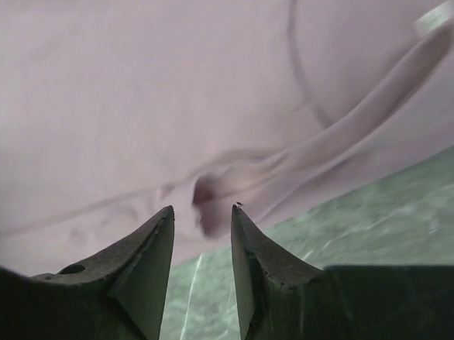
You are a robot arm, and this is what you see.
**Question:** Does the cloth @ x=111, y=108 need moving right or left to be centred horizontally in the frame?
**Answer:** right

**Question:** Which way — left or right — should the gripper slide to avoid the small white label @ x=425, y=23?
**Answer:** left

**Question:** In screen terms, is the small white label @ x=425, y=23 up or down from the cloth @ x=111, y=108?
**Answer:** up

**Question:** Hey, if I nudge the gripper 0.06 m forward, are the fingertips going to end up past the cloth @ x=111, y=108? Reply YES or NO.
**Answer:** NO

